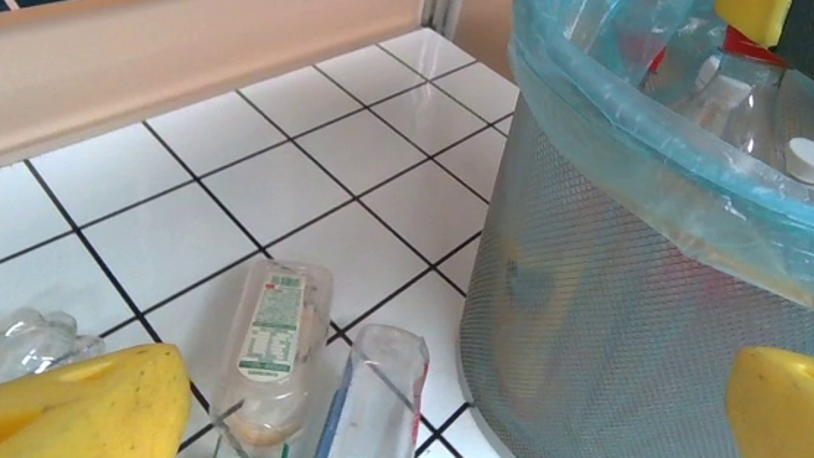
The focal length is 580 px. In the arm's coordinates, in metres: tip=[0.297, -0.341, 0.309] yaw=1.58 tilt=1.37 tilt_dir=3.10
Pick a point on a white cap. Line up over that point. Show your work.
White cap: pixel (811, 157)
Spot straight below the gripper: below the image
Error right in the image ~ 0.224 m
Error up in the image ~ 0.206 m
Image right, in the arm's axes = (cos(yaw), sin(yaw)) = (cos(1.58), sin(1.58)) = (-0.009, 1.000)
Image up, in the arm's axes = (-sin(yaw), cos(yaw)) = (-1.000, -0.009)
Move = error right * image right + error up * image up = 0.224 * (-0.009, 1.000) + 0.206 * (-1.000, -0.009) = (-0.208, 0.222) m
New position = tip + move = (0.297, -0.341) + (-0.208, 0.222) = (0.089, -0.119) m
Length of the move = sqrt((-0.208)**2 + 0.222**2) = 0.304 m
Lined up to begin with (within 0.02 m)? 0.304 >= 0.02, so no
